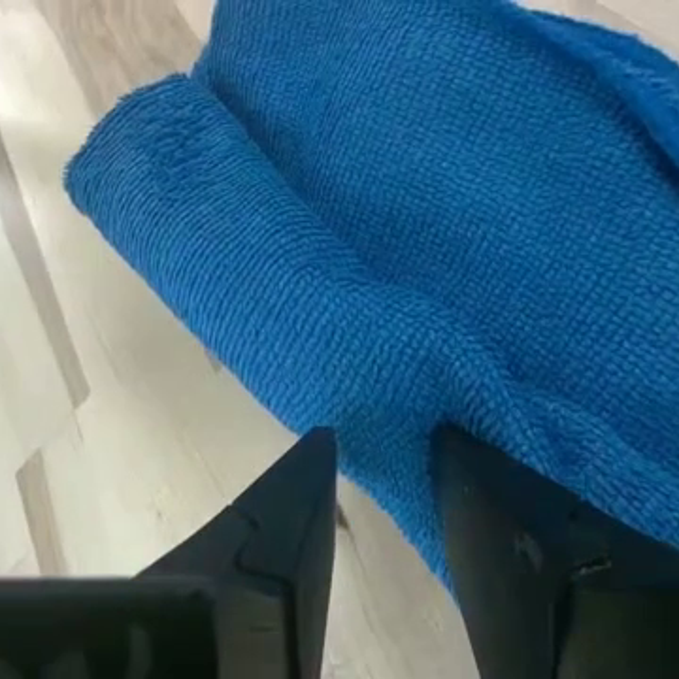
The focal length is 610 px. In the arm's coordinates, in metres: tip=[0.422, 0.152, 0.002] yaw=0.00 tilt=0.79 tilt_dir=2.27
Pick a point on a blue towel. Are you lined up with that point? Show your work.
Blue towel: pixel (434, 204)
Spot straight below the gripper: (384, 445)
Error right in the image ~ 0.008 m
Error up in the image ~ 0.048 m
Image right, in the arm's axes = (cos(yaw), sin(yaw)) = (cos(0.00), sin(0.00)) = (1.000, 0.000)
Image up, in the arm's axes = (-sin(yaw), cos(yaw)) = (0.000, 1.000)
Move = error right * image right + error up * image up = 0.008 * (1.000, 0.000) + 0.048 * (0.000, 1.000) = (0.008, 0.048) m
New position = tip + move = (0.422, 0.152) + (0.008, 0.048) = (0.430, 0.200) m
Distance to move = sqrt(0.008**2 + 0.048**2) = 0.049 m
Lined up (within 0.02 m)? 0.049 >= 0.02, so no
